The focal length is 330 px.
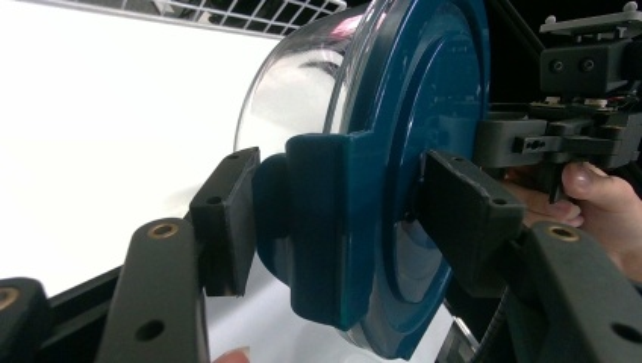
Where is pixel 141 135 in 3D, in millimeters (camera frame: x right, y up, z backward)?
(-207, 54, -377)

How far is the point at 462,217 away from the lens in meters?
0.09

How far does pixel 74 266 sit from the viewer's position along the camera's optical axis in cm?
27.4

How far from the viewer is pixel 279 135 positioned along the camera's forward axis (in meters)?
0.13

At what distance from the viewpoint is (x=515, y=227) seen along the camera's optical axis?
7.6 cm

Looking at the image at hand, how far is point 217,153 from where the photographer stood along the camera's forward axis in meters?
0.44

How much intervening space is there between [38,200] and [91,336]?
297 mm

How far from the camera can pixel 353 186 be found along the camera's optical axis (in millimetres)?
83

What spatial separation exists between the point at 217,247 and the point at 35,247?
0.918ft

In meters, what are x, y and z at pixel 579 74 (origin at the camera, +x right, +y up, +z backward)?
(0.168, 0.070, -0.212)

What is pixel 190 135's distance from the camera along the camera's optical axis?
0.42m

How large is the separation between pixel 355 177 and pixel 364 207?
0.01 meters

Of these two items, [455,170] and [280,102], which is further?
[280,102]

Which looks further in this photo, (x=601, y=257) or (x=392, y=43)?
(x=392, y=43)

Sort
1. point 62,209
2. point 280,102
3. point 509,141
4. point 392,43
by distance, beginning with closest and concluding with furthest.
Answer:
1. point 392,43
2. point 280,102
3. point 509,141
4. point 62,209

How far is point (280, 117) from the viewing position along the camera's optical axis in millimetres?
135

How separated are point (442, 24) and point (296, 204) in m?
0.09

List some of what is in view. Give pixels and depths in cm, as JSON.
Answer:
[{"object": "teal lid", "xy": [424, 114], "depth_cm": 11.3}]
